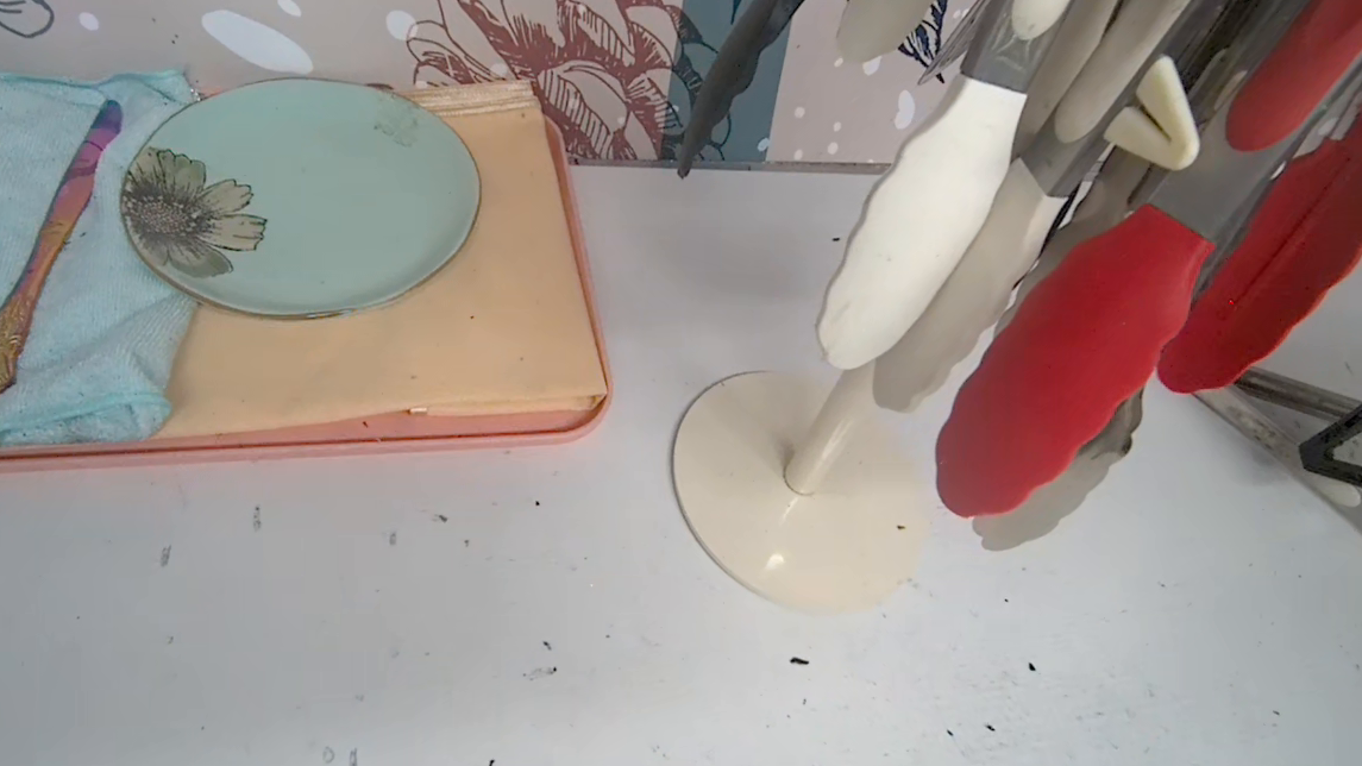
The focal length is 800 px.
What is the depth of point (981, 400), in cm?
22.4
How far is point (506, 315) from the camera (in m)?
0.46
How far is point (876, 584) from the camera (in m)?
0.41
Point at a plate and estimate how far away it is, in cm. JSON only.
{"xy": [300, 198], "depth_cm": 48.2}
